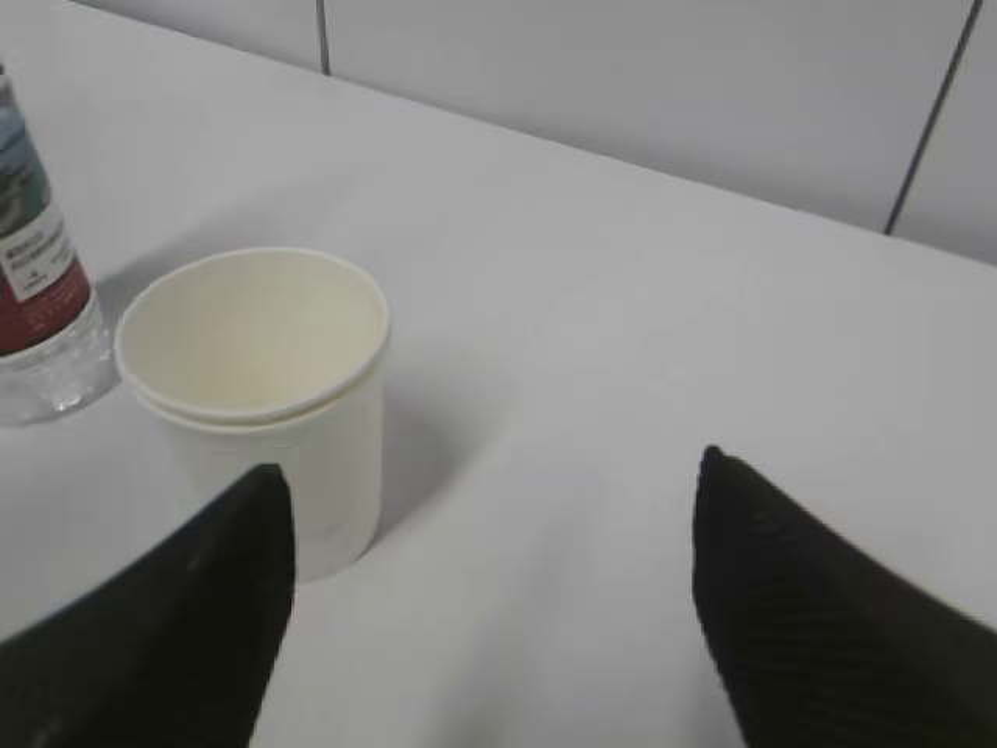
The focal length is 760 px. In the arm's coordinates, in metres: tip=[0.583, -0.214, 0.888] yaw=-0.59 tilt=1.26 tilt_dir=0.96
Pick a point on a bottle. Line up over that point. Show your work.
Bottle: pixel (39, 296)
Where the gripper would land: below the picture
Offset right in the picture ~ -0.150 m
Offset up in the picture ~ 0.141 m
Picture right, in the arm's axes = (cos(yaw), sin(yaw)) = (cos(-0.59), sin(-0.59)) = (0.831, -0.556)
Picture up, in the arm's axes = (-sin(yaw), cos(yaw)) = (0.556, 0.831)
Move = offset right * picture right + offset up * picture up = -0.150 * (0.831, -0.556) + 0.141 * (0.556, 0.831) = (-0.046, 0.201) m
New position = tip + move = (0.583, -0.214) + (-0.046, 0.201) = (0.537, -0.013) m
Length of the move = sqrt((-0.046)**2 + 0.201**2) = 0.206 m
Lined up before the move (within 0.02 m)? 0.206 >= 0.02, so no
